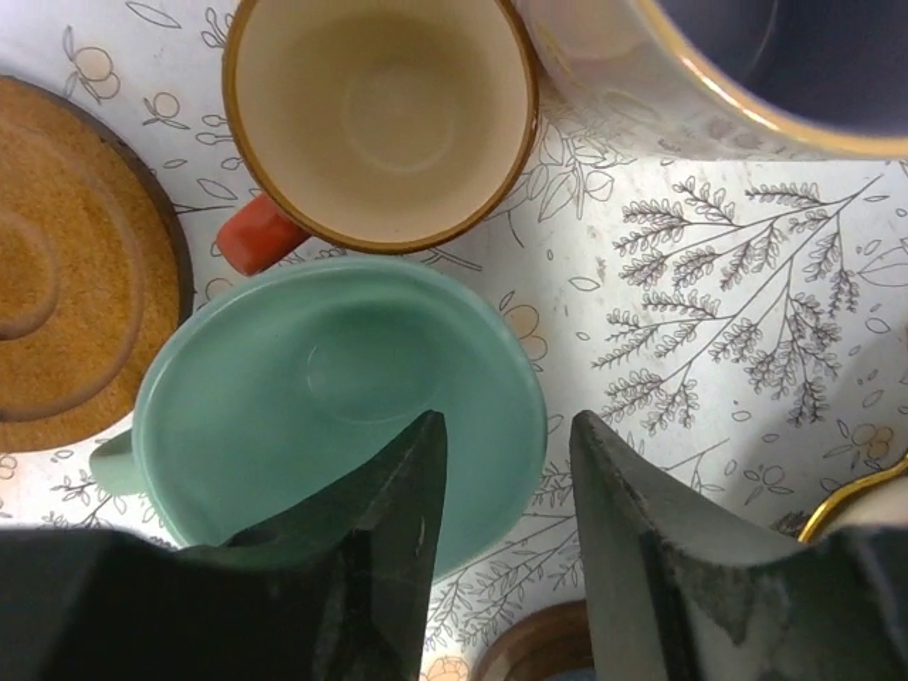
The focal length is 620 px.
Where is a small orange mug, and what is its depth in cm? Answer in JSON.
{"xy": [382, 88], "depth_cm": 16.5}
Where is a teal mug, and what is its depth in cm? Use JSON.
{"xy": [352, 341], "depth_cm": 18.3}
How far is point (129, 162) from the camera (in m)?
0.17
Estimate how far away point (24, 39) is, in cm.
16.4
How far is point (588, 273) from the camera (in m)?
0.20
